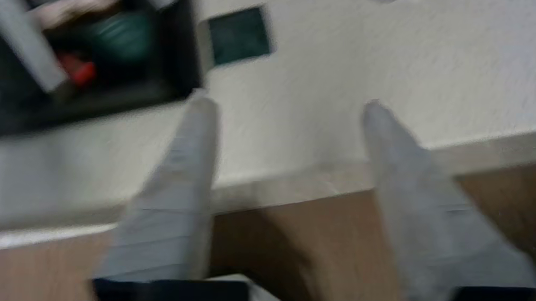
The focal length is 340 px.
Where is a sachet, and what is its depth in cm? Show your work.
Position in the image: (239, 35)
Endpoints: (211, 42), (269, 29)
Apparent span = √((269 − 211)² + (42 − 29)²) = 59 px
Actual span ≈ 7.7 cm
Depth = focal length × actual span ÷ apparent span = 340 × 7.7 ÷ 59 = 44.4 cm
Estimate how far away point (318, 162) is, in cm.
39.2
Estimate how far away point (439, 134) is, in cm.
38.0
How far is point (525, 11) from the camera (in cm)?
38.9
